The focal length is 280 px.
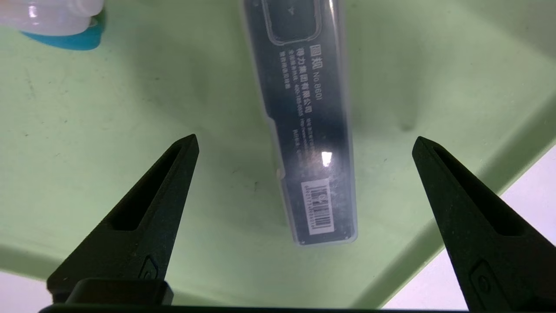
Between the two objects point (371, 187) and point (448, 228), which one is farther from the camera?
point (371, 187)

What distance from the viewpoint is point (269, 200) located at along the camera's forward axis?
155mm

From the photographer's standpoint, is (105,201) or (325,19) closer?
(325,19)

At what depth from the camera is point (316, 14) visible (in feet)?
0.314

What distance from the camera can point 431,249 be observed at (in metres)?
0.162

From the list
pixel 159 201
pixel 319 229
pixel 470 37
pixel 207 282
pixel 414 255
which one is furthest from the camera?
pixel 207 282

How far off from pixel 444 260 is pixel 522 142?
0.293 feet

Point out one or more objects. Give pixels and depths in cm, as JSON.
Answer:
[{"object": "grey translucent case", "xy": [304, 121], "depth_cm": 11.6}]

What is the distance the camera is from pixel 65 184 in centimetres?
15.2

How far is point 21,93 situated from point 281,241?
5.87 inches

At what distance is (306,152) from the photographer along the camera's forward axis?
12.3 cm

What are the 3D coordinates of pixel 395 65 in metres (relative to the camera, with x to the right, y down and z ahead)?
(0.049, -0.039, 0.118)

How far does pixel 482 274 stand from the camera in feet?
0.243

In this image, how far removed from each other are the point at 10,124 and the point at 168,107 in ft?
0.257

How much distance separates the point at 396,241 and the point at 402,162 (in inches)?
2.25

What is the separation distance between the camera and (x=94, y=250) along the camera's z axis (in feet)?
0.217

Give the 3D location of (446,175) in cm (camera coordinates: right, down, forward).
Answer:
(5.5, 0.6, 9.2)

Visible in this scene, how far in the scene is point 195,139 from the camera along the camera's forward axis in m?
0.121
